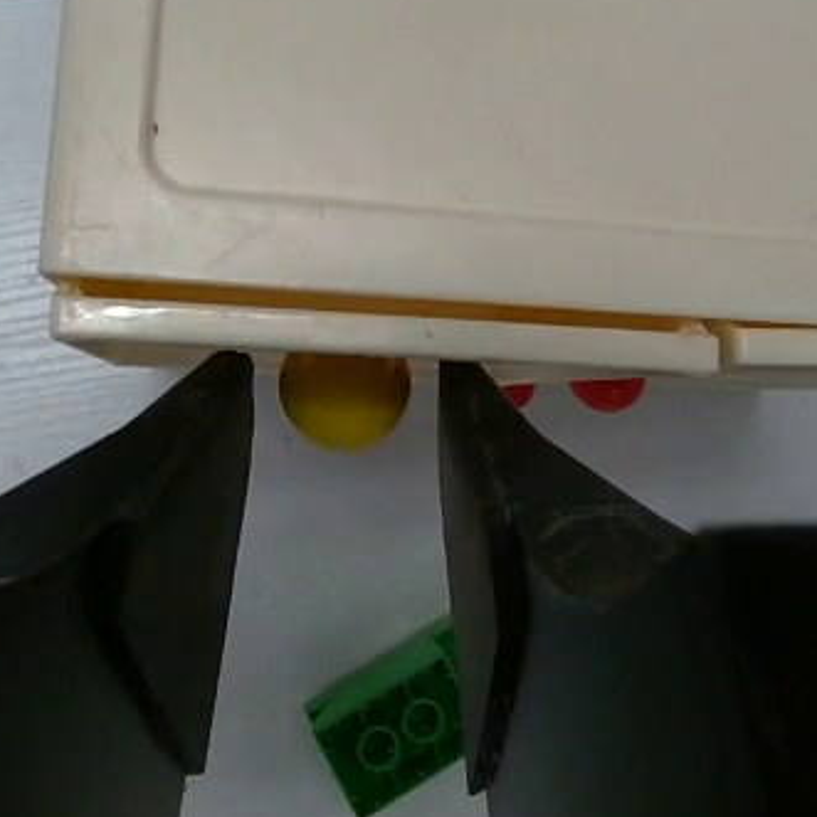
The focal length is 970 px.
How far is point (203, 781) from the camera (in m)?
0.317
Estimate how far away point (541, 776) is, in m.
0.068
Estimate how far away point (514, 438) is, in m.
0.106
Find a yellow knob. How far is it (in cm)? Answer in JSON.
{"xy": [349, 401], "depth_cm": 14.0}
